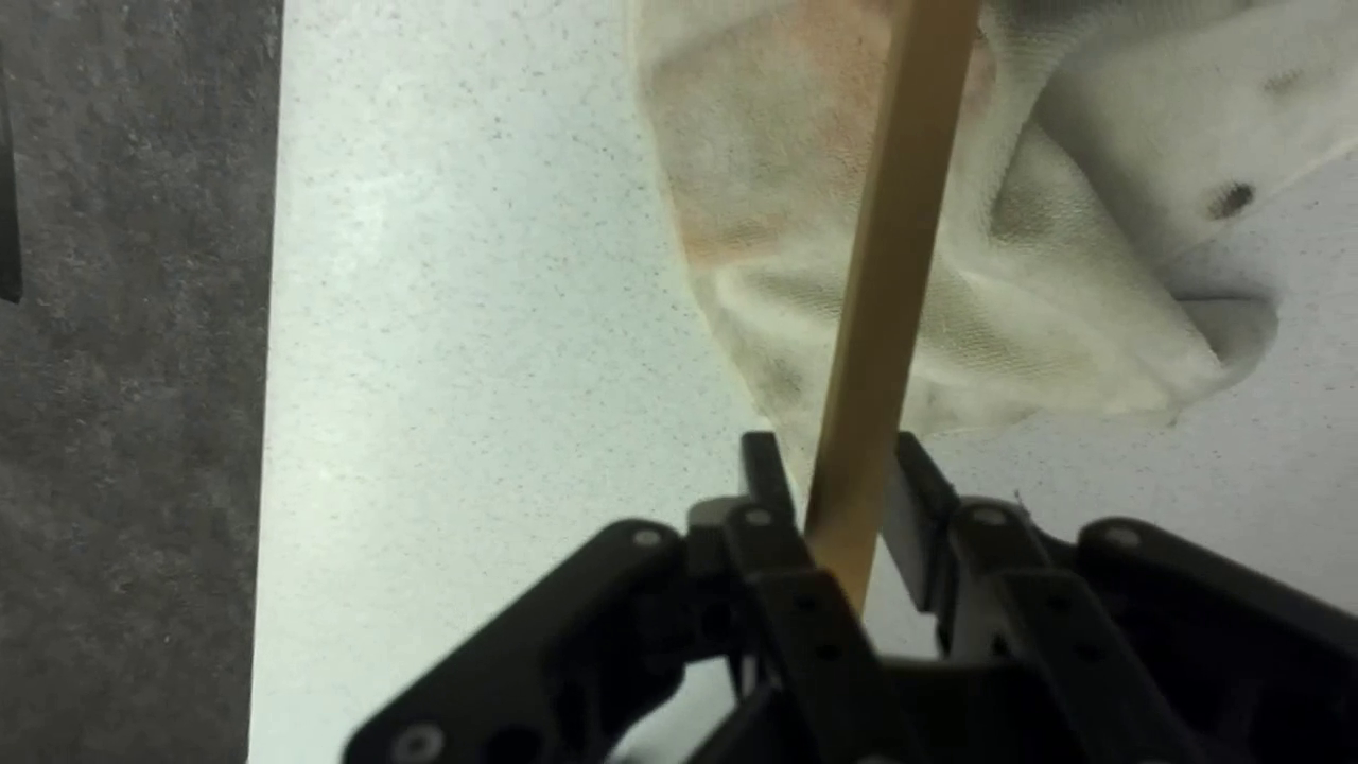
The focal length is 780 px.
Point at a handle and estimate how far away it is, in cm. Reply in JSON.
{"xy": [891, 243], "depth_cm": 14.8}
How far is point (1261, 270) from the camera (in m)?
0.302
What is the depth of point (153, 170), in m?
1.238
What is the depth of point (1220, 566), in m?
0.114
